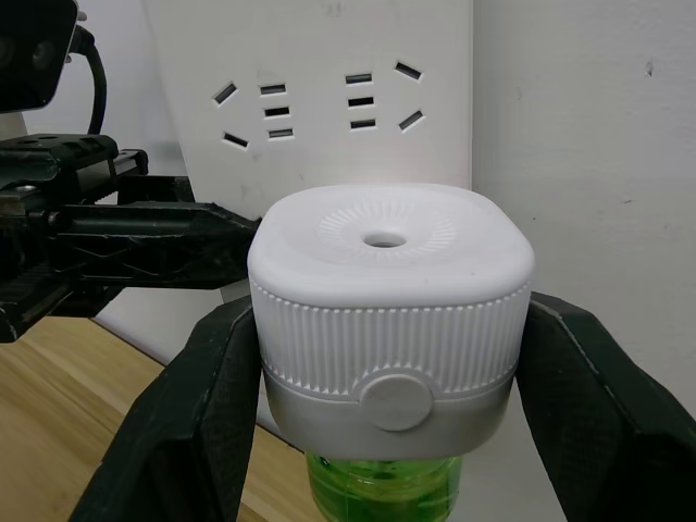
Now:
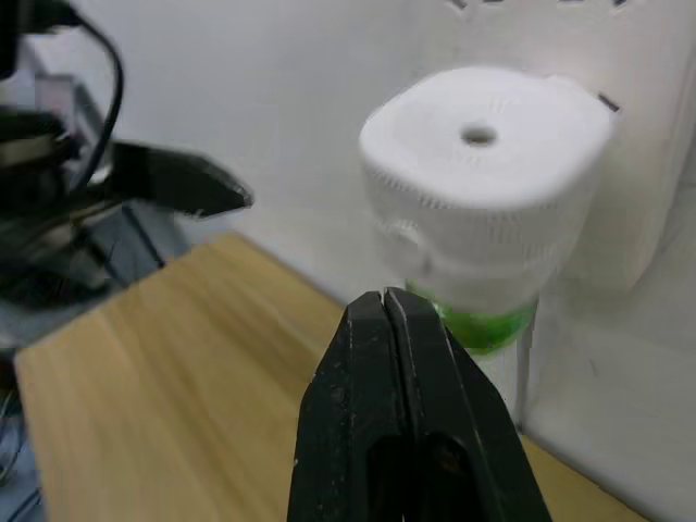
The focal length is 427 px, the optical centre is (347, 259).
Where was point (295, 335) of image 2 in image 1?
[95, 392]
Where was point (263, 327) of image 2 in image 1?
[55, 386]
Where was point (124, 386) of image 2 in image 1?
out of view
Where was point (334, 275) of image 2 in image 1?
[142, 325]
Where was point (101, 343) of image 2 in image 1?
out of view
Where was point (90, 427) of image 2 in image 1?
out of view
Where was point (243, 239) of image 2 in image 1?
hidden
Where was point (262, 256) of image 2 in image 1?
hidden
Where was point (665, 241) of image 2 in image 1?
hidden
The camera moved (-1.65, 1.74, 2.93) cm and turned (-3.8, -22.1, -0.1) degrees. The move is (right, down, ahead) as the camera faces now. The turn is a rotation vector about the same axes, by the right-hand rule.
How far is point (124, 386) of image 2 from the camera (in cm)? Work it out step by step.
In image 1: out of view, so can't triangulate
Depth by eye ≈ 42.3 cm
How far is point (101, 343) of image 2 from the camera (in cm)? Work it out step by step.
In image 1: out of view, so can't triangulate
Depth by eye ≈ 48.6 cm
